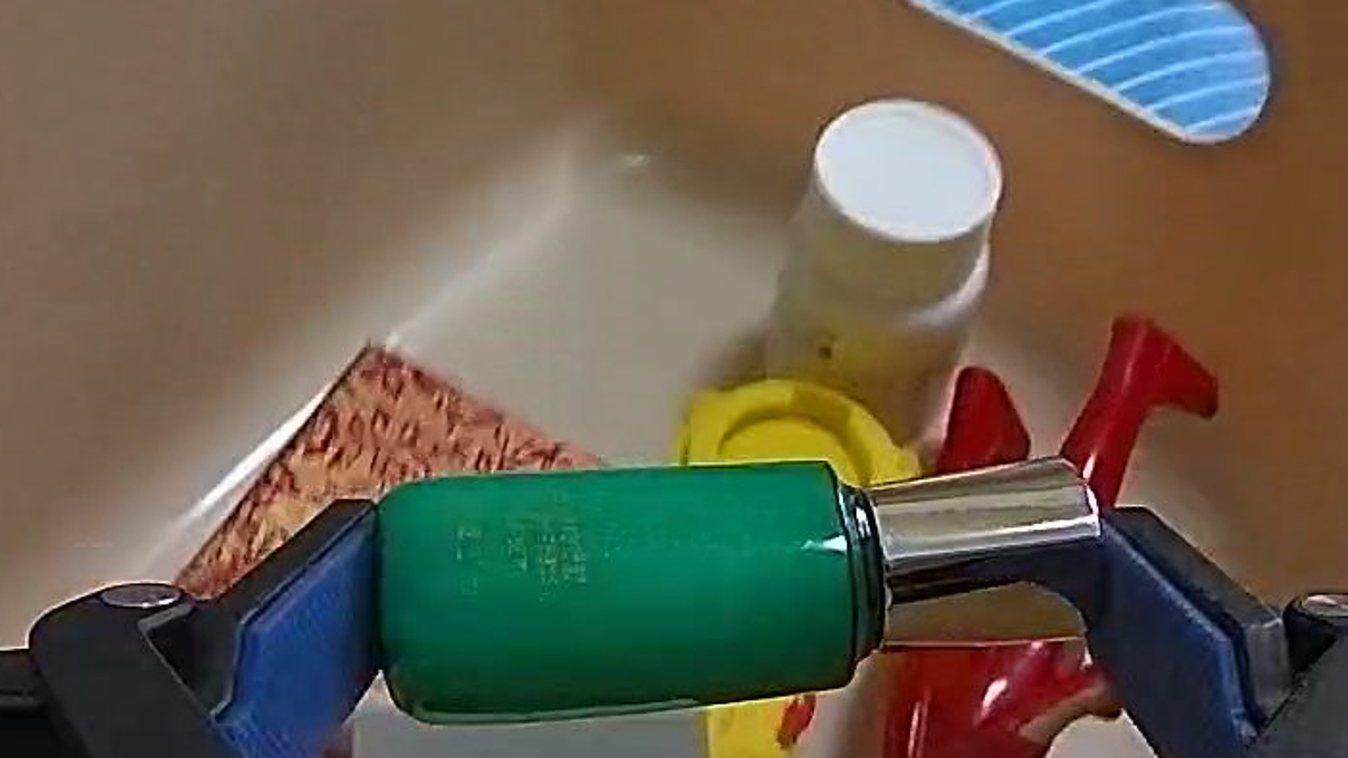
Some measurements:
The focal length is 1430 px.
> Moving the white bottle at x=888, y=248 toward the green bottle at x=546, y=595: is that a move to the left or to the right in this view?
Left.
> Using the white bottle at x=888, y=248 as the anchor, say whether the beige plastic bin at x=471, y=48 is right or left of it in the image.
Left.
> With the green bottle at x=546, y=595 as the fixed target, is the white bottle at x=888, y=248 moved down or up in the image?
Down.
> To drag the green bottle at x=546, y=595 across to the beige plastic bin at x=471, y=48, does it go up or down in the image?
Up.
